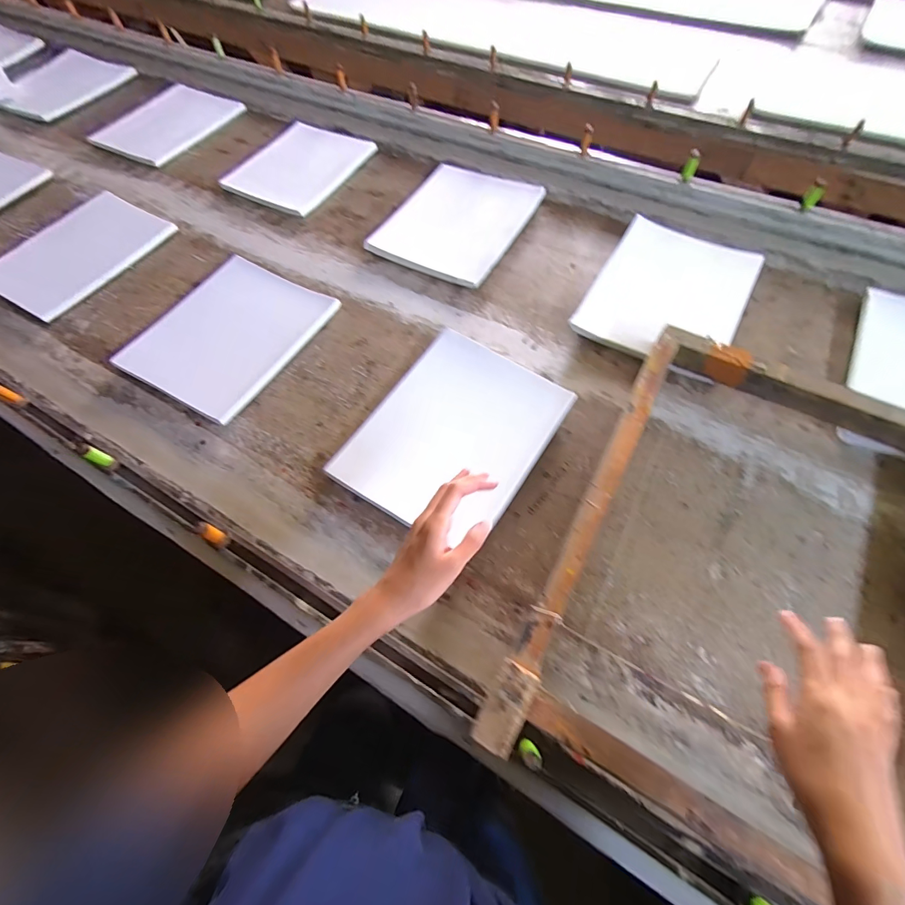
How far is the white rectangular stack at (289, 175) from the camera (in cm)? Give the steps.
Edge pixels: (220, 184), (377, 148)
Physical size ≈ 33.0 cm
Size in pixels = √((377 − 220)² + (184 − 148)²) = 161 px
Focal length ≈ 410 px
Depth = focal length × physical size ÷ size in pixels = 410 × 33.0 ÷ 161 = 84.0 cm
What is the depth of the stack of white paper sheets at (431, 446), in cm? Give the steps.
Edge pixels: (501, 355), (395, 518)
Physical size ≈ 25.2 cm
Size in pixels = √((501 − 395)² + (518 − 355)²) = 194 px
Depth = focal length × physical size ÷ size in pixels = 410 × 25.2 ÷ 194 = 53.3 cm
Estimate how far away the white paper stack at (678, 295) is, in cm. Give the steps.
Edge pixels: (595, 277), (737, 329)
Physical size ≈ 23.4 cm
Size in pixels = √((737 − 595)² + (329 − 277)²) = 151 px
Depth = focal length × physical size ÷ size in pixels = 410 × 23.4 ÷ 151 = 63.5 cm
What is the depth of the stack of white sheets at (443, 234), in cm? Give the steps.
Edge pixels: (364, 246), (545, 191)
Physical size ≈ 34.2 cm
Size in pixels = √((545 − 364)² + (246 − 191)²) = 189 px
Depth = focal length × physical size ÷ size in pixels = 410 × 34.2 ÷ 189 = 74.2 cm
